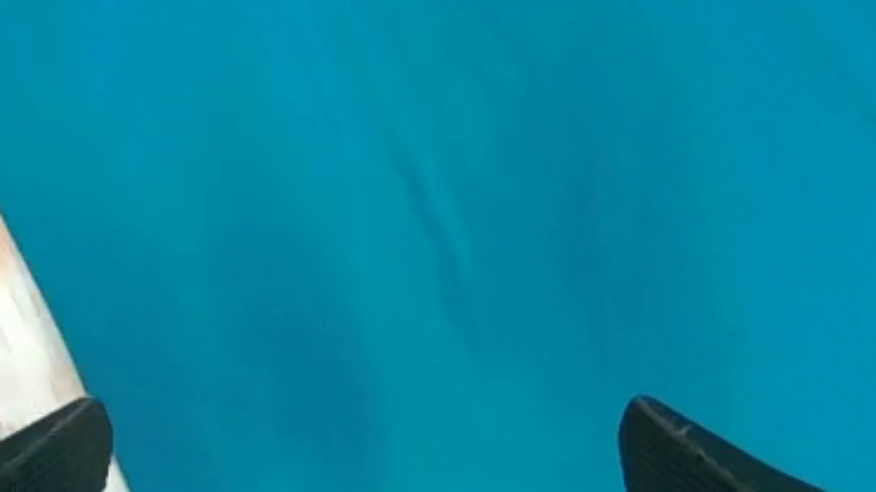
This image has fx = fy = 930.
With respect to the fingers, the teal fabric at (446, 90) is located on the right.
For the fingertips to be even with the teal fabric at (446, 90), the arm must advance 15 cm.
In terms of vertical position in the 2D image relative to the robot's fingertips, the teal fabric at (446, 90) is further up.
